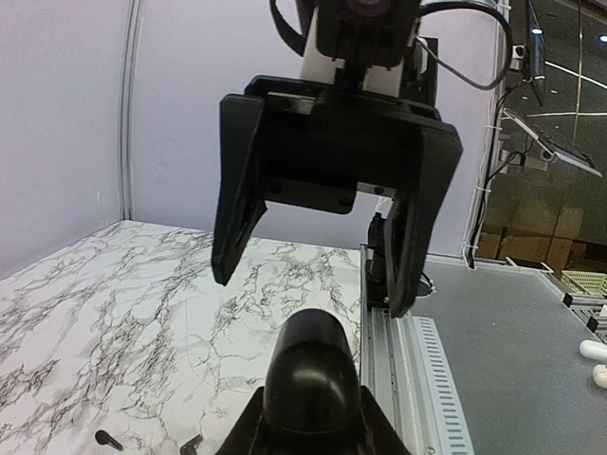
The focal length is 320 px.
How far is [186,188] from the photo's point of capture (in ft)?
2.850

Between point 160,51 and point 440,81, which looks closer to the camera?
point 440,81

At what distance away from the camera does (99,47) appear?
643mm

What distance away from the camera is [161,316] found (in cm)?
45.0

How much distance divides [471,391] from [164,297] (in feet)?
1.623

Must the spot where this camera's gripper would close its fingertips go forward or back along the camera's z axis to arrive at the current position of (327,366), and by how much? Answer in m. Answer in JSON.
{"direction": "back", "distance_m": 0.018}

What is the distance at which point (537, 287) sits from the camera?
64.8cm

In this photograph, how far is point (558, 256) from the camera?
2334 millimetres

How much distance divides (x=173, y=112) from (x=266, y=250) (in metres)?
0.484

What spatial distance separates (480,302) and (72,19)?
1.155 m

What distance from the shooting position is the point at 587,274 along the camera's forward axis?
89.4 centimetres

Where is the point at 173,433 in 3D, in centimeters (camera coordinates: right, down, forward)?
(-13.7, 20.1, 25.9)

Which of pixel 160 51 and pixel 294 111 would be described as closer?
pixel 294 111

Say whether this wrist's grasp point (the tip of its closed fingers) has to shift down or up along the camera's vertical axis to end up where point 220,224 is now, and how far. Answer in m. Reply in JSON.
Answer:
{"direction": "up", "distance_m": 0.057}

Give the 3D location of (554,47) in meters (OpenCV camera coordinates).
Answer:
(2.164, -1.644, 1.920)

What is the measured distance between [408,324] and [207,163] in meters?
0.657

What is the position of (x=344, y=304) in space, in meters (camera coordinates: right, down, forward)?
(0.061, 0.122, 0.541)

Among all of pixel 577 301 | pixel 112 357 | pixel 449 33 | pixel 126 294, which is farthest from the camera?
pixel 449 33

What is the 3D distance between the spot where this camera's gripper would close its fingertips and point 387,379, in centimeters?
32.5

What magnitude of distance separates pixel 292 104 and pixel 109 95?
887 mm

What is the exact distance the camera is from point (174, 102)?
80.2 cm

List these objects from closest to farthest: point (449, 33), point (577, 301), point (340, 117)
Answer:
point (340, 117)
point (577, 301)
point (449, 33)

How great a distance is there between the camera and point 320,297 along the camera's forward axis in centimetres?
56.0

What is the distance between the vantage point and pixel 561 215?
7.316 feet

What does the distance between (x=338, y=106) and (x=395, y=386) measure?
1.145ft

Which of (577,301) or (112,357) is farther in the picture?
(577,301)

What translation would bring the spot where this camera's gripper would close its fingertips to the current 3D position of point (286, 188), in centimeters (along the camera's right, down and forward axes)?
(-1.3, -7.8, 8.0)
